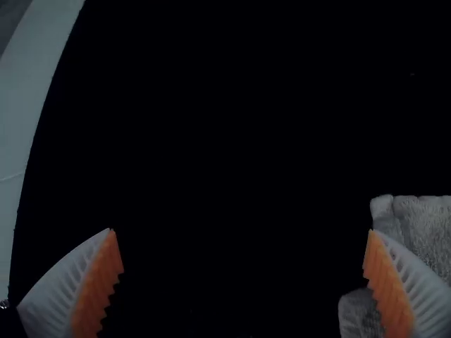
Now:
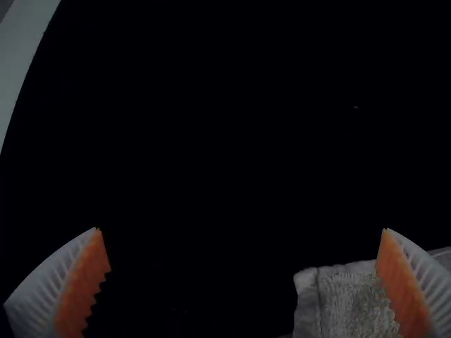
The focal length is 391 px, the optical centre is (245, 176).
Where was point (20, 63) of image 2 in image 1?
[55, 42]
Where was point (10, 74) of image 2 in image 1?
[44, 54]
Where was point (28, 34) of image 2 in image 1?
[62, 16]
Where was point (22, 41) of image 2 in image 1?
[56, 23]
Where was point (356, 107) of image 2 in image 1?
[412, 75]
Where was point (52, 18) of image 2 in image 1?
out of view
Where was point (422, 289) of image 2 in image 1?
on the gripper
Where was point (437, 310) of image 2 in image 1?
on the gripper
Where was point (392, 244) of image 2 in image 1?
on the gripper
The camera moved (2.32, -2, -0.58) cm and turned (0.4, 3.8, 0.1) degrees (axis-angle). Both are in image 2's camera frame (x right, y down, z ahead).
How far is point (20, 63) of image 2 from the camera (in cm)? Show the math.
Same point in image 1: (55, 42)
Lens distortion: too large to triangulate
Estimated depth ≈ 41.0 cm
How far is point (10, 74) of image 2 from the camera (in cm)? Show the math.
Same point in image 1: (44, 54)
Lens distortion: too large to triangulate
Estimated depth ≈ 40.6 cm
